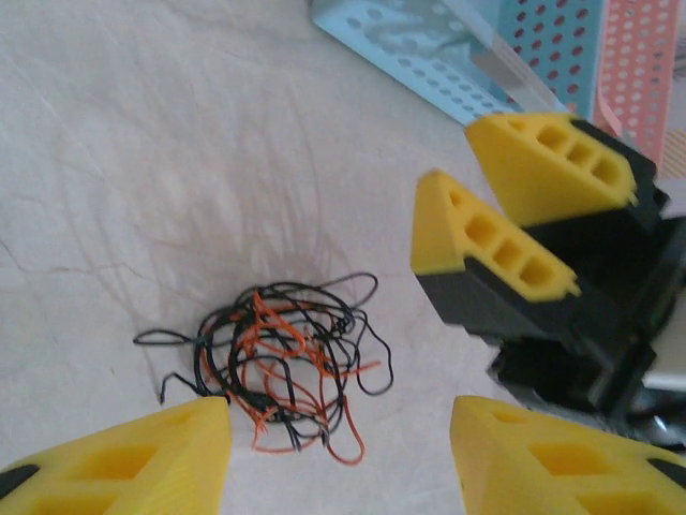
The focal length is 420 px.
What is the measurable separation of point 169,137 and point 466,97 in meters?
0.20

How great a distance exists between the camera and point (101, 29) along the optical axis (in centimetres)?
16.8

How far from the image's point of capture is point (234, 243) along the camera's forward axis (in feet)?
0.69

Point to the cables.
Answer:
[281,341]

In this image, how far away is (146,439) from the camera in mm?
72

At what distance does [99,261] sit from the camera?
0.563ft

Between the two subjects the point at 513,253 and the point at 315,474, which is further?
the point at 315,474

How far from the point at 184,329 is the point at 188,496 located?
0.14 m

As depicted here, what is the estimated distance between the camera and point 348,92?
0.26m

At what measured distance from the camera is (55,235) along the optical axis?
0.16 m

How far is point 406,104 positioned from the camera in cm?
29.3

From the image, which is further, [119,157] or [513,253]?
[119,157]

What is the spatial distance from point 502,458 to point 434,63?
0.23m

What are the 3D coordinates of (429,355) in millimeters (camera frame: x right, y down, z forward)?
(71, 75, 325)

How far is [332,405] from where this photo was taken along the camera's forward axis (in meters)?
0.26

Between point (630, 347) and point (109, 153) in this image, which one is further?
point (109, 153)

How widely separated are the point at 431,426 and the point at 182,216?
25.1 centimetres

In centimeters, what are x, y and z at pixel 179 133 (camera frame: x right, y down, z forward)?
(-7.2, -5.7, 19.1)
